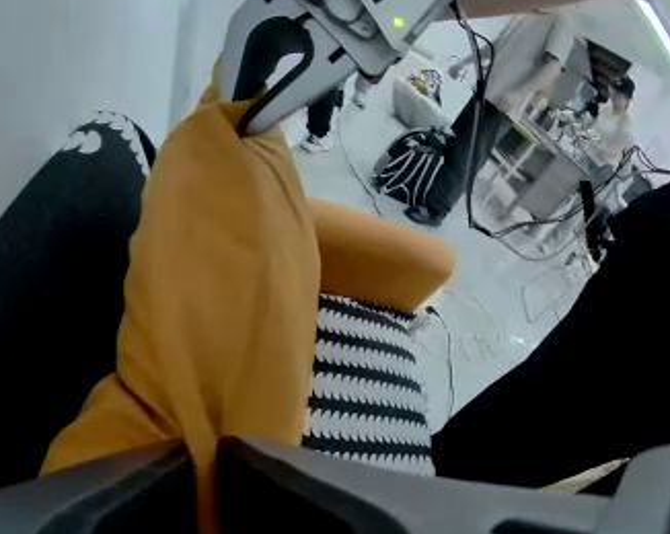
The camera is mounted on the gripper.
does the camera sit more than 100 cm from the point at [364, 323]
no
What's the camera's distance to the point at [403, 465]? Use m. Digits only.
0.512
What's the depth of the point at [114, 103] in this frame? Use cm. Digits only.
40.5
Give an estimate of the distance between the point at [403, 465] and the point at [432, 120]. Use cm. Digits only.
345.7
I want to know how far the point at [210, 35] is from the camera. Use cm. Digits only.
65.3
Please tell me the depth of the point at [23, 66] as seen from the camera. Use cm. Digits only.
16.7
